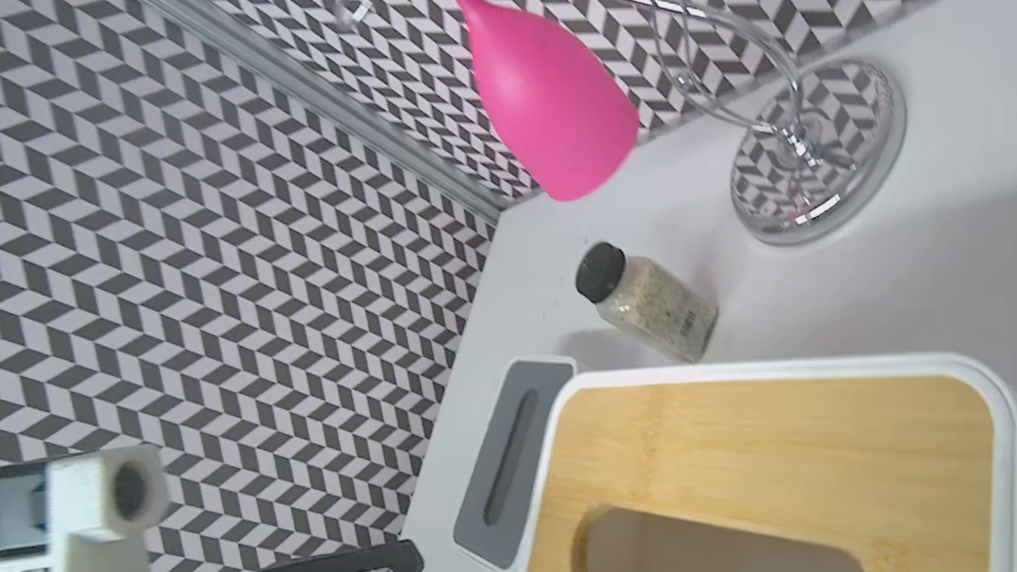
How wide does the small jar at (642, 299) measure?
[A] 78mm
[B] 51mm
[C] 184mm
[D] 119mm
B
Taking depth into account, what's the distance between the small jar at (642, 299) and the grey-lidded box at (496, 504)?
[A] 28mm
[B] 58mm
[C] 243mm
[D] 119mm
C
The small jar at (642, 299), length end to end?
[A] 497mm
[B] 243mm
[C] 119mm
C
